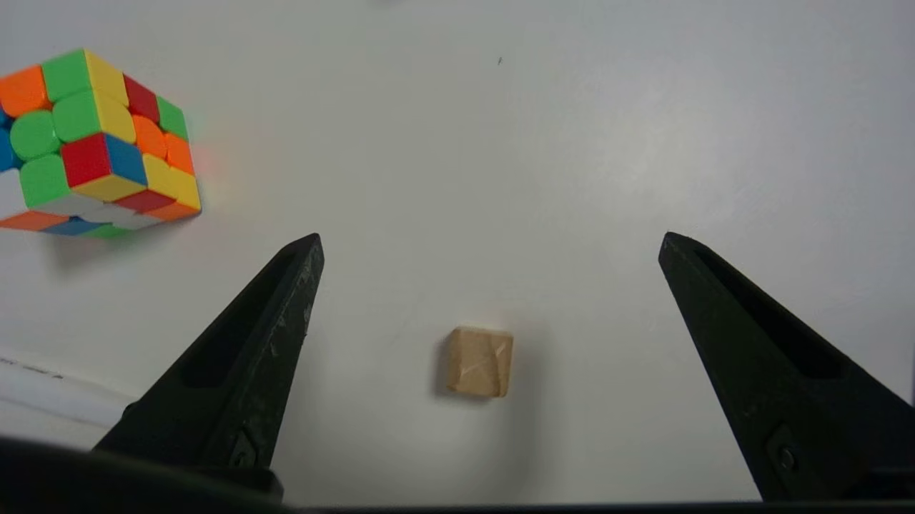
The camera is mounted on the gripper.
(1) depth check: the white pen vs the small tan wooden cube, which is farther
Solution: the white pen
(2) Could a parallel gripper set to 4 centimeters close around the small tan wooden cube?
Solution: Yes.
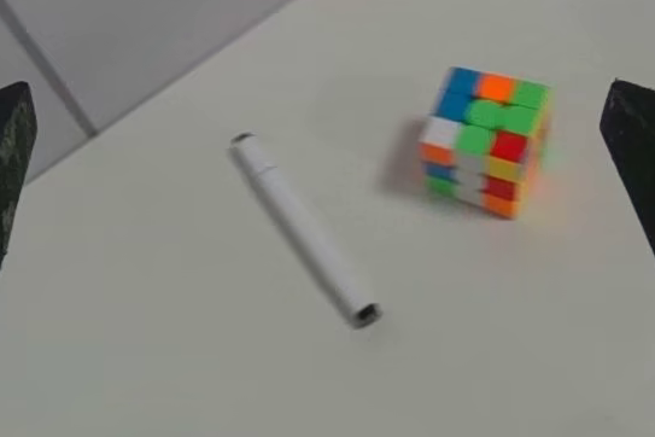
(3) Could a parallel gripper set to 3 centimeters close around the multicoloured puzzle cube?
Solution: No.
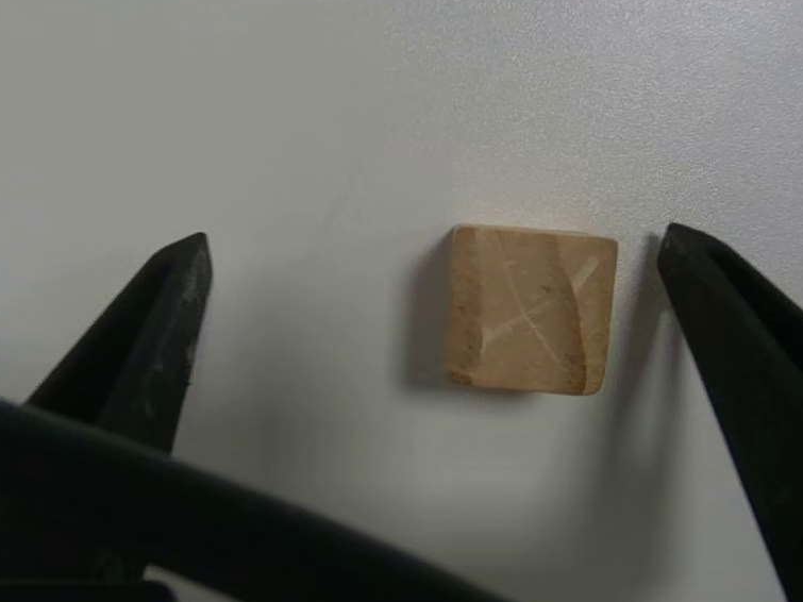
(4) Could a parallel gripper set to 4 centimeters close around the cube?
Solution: Yes.
